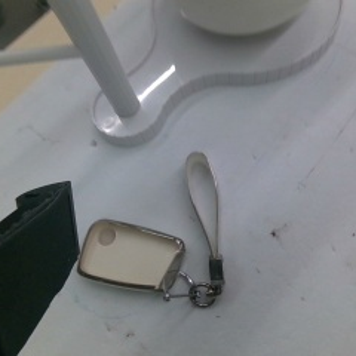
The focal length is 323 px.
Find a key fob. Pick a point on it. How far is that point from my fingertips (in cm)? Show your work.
Where the fingertips would meet: pixel (223, 199), depth ≈ 11.4 cm
Key fob: pixel (131, 257), depth ≈ 20.8 cm
Ahead = object depth − fingertip depth = 20.8 − 11.4 = 9.4 cm
Right of the fingertips ≈ -5.1 cm
Down from the fingertips ≈ 4.4 cm
Total distance = √(ahead² + right² + down²) = √(9.4² + (-5.1)² + 4.4²) = 11.6 cm
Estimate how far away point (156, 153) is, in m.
0.249
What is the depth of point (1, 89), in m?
0.308
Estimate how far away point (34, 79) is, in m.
0.302
